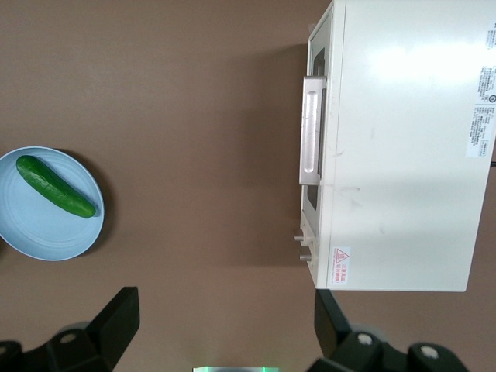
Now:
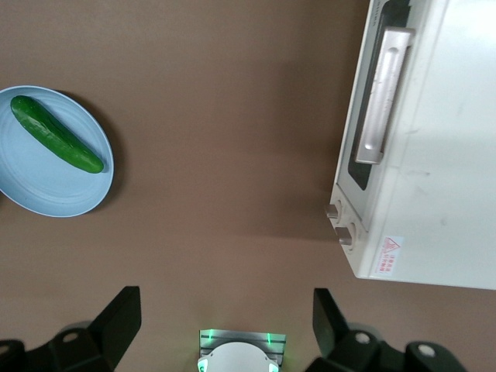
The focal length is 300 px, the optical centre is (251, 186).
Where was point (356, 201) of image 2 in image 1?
[312, 221]
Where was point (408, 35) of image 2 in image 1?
[321, 80]
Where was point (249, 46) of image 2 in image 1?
[214, 99]
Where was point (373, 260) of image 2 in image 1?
[328, 271]
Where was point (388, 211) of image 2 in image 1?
[332, 224]
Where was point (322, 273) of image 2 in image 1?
[305, 299]
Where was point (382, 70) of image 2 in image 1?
[306, 109]
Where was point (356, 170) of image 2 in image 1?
[311, 195]
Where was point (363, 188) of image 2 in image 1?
[315, 208]
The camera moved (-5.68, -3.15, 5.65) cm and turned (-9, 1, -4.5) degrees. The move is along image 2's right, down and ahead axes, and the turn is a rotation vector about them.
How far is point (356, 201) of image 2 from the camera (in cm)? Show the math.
Match in image 1: (312, 221)
Lens distortion: small
Without the rotation = (312, 221) rotated by (9, -1, 4.5) degrees = (305, 178)
Disparity in x = 305 - 356 = -51 px
Pixels from centre = 305 - 251 = 54 px
Depth = (focal length * move right - pixels from centre * move ahead) / disparity = (300 * (-5.68) - 54 * 5.65) / (-51) = (-1704 - 305.1) / (-51) = -2009.1 / (-51) = 39.4 cm
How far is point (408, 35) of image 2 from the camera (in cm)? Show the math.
Match in image 1: (321, 80)
Lens distortion: small
Without the rotation = (321, 80) rotated by (9, -1, 4.5) degrees = (331, 30)
Disparity in x = 331 - 408 = -77 px
Pixels from centre = 331 - 251 = 80 px
Depth = (focal length * move right - pixels from centre * move ahead) / disparity = (300 * (-5.68) - 80 * 5.65) / (-77) = (-1704 - 452) / (-77) = -2156 / (-77) = 28.0 cm
